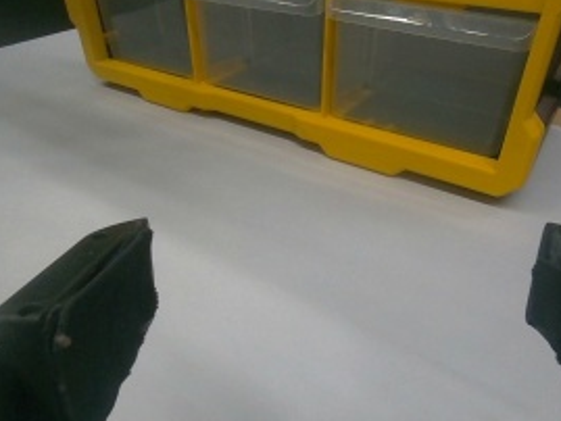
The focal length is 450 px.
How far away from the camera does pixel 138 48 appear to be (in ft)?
1.34

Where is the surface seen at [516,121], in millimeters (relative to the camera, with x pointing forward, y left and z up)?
(240, -127, 48)

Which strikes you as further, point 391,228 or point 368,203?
point 368,203

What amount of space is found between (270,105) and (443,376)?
0.760 ft

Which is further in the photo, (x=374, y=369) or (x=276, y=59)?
(x=276, y=59)

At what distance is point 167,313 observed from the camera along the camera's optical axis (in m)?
0.21

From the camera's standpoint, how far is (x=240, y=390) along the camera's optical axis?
0.18m

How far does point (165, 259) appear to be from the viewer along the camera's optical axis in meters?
0.24

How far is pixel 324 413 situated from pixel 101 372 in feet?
0.38

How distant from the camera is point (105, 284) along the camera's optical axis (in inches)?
2.95

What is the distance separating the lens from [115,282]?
79 millimetres

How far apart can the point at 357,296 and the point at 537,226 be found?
122mm

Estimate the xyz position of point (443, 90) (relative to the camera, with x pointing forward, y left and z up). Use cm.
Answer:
(26.6, -9.6, 7.1)

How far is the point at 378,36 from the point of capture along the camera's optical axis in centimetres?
27.2

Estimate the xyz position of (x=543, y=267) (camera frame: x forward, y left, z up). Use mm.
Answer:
(80, -48, -10)

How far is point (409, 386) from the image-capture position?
0.17 meters

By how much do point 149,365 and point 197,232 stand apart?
0.09 metres

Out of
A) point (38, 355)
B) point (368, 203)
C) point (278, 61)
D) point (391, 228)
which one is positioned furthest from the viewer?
point (278, 61)

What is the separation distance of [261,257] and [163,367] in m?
0.08

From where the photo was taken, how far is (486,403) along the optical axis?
0.549ft

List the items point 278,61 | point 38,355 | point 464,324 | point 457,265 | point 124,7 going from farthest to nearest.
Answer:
point 124,7, point 278,61, point 457,265, point 464,324, point 38,355

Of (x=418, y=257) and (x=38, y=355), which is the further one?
(x=418, y=257)

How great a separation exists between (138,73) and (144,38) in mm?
30
